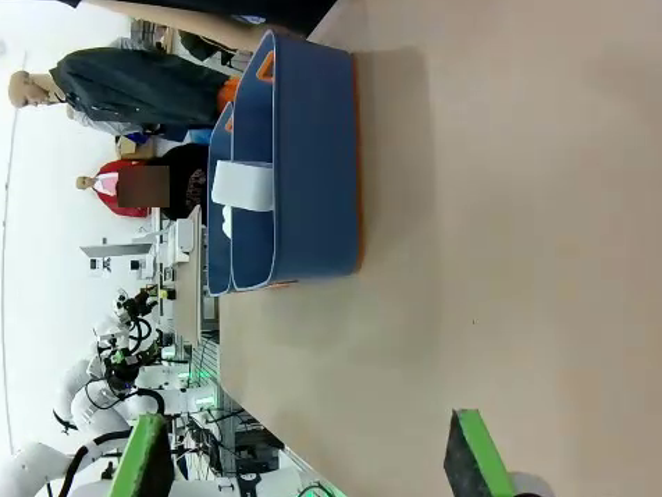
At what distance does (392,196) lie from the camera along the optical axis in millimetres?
461

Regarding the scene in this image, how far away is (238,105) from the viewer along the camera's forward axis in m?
0.665

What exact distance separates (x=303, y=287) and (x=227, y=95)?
1.618 metres

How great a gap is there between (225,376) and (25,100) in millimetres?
1575

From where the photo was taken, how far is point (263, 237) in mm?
660

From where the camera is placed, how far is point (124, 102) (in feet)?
6.524

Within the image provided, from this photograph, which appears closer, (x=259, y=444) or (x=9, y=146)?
(x=259, y=444)

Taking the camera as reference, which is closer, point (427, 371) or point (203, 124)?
point (427, 371)

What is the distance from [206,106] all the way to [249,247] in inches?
64.92

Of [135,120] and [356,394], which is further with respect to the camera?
[135,120]

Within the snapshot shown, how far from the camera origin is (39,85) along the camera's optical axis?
6.119 feet

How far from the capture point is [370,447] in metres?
0.478

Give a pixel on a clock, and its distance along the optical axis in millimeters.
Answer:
[241,184], 560 millimeters

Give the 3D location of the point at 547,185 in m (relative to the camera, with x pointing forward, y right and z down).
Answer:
(0.286, 0.131, -0.039)

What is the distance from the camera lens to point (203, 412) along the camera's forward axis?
218.6 cm

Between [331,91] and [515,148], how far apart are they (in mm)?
260

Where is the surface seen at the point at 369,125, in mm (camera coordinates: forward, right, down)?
(510, 40, -126)

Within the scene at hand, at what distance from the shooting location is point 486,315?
0.336 metres
